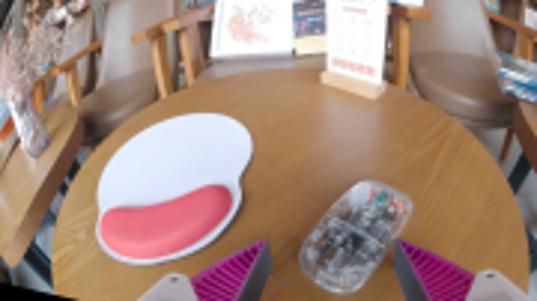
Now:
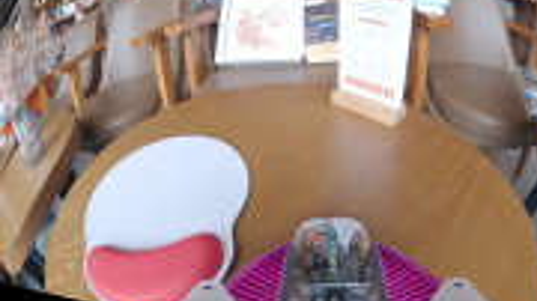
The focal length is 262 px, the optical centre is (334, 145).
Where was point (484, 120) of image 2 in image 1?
[464, 101]
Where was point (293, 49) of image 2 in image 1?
[284, 42]
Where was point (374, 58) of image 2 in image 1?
[357, 41]
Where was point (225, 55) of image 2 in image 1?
[219, 49]
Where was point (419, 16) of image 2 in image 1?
[398, 7]
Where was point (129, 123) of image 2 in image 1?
[129, 114]
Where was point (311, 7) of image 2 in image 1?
[300, 3]
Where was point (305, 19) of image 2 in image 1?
[294, 14]
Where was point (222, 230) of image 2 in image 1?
[230, 182]
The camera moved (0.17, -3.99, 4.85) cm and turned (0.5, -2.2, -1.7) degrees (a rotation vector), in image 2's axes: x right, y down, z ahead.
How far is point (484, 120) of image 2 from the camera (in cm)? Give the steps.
In image 1: (464, 101)
Lens distortion: too large to triangulate
Estimated depth ≈ 57.3 cm
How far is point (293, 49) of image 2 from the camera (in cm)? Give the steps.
In image 1: (284, 42)
Lens distortion: too large to triangulate
Estimated depth ≈ 82.0 cm
